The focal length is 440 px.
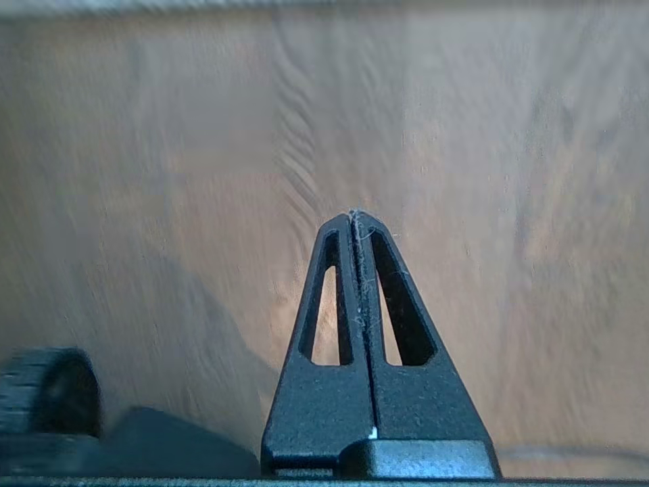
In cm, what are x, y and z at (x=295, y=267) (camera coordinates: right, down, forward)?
(-3.3, 2.6, 47.8)

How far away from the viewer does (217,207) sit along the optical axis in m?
0.453

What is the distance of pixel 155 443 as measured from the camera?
1.583ft

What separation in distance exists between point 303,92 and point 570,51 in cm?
24.6

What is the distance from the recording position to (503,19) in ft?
1.260

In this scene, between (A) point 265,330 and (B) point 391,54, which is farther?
(A) point 265,330

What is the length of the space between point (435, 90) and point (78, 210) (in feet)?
1.272

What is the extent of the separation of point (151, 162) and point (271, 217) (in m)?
0.133

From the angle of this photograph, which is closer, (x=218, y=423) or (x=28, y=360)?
(x=28, y=360)

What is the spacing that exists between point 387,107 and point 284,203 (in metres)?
0.139

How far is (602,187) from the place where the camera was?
17.51 inches

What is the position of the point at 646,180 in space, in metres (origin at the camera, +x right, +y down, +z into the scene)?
(0.329, -0.065, 0.445)

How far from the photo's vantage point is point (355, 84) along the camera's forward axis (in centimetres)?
40.5

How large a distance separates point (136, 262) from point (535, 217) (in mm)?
433

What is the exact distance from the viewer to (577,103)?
41.3cm

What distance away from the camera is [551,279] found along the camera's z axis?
48.1 cm

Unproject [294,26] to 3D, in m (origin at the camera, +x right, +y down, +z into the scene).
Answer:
(-0.027, -0.195, 0.387)

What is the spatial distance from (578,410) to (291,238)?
16.86 inches

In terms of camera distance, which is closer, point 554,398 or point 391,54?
point 391,54

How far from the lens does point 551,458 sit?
0.582 meters

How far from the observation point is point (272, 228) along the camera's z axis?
0.460 m
